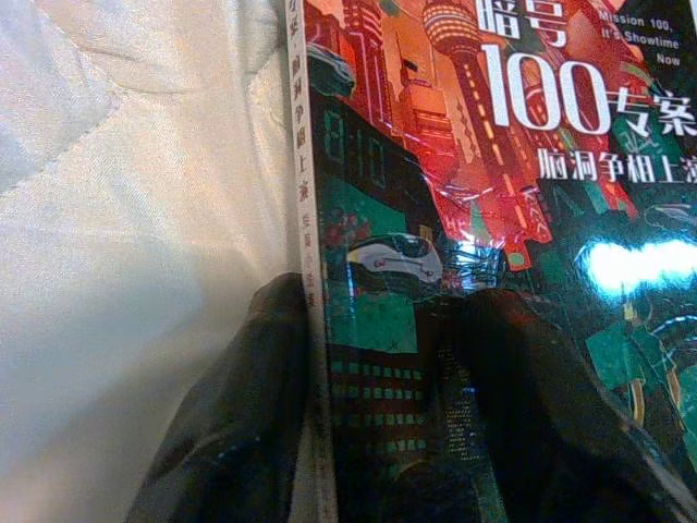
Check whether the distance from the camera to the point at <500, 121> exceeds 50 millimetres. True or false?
true
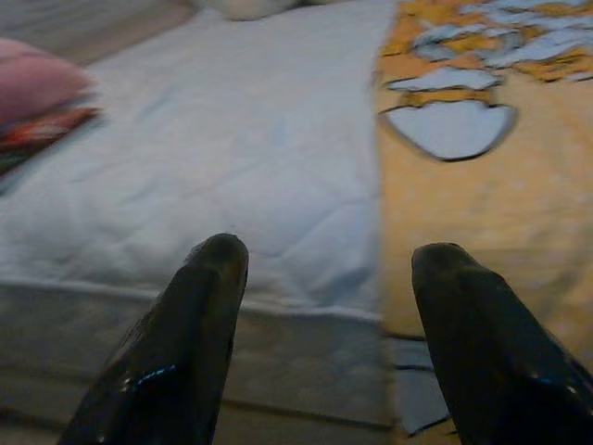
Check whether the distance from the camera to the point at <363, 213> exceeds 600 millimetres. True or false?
false
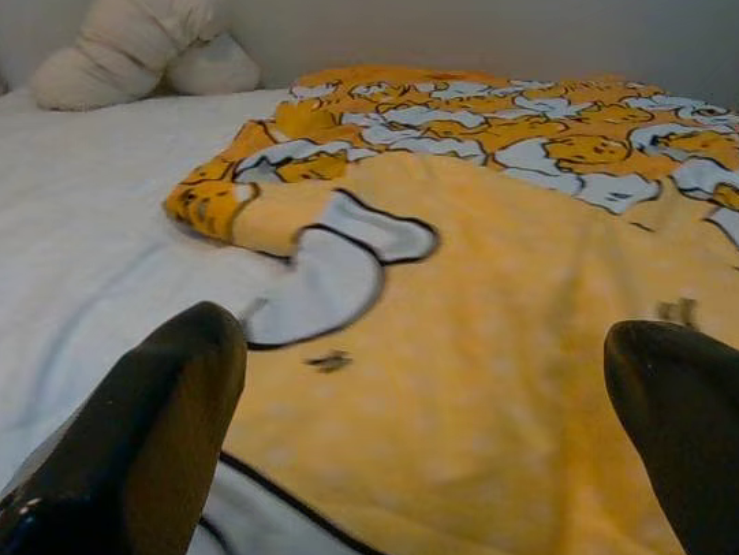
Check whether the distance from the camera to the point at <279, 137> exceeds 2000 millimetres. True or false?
false
